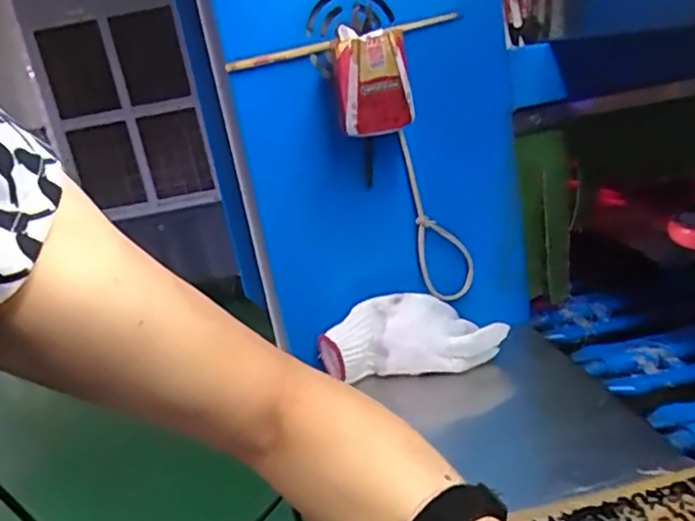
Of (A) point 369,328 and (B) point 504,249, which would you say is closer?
(A) point 369,328

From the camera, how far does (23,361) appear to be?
0.260m

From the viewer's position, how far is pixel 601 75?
0.798m

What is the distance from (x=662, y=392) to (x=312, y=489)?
0.434 meters

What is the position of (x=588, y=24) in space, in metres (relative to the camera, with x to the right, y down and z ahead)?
(0.283, -0.277, 0.736)

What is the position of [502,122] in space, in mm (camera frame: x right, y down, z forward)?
(169, -151, 684)

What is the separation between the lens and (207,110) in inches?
28.01

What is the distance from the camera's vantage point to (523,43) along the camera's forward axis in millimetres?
668

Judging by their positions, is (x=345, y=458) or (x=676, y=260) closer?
(x=345, y=458)

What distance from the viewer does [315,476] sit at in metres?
0.332

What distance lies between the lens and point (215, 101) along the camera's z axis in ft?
2.270

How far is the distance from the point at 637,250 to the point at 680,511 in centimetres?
51.1

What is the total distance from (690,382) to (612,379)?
7.3cm

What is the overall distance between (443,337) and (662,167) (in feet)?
1.258

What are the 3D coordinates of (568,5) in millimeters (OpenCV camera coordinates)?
(255, -293, 719)

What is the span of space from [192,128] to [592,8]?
2.380 metres

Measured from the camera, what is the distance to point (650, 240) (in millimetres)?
841

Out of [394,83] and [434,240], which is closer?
[394,83]

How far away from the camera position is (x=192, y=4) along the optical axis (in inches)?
25.84

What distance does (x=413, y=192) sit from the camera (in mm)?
656

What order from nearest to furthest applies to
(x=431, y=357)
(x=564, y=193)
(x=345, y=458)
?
(x=345, y=458) < (x=431, y=357) < (x=564, y=193)

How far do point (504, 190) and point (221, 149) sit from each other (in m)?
0.327

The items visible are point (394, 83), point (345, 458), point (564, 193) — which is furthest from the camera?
point (564, 193)
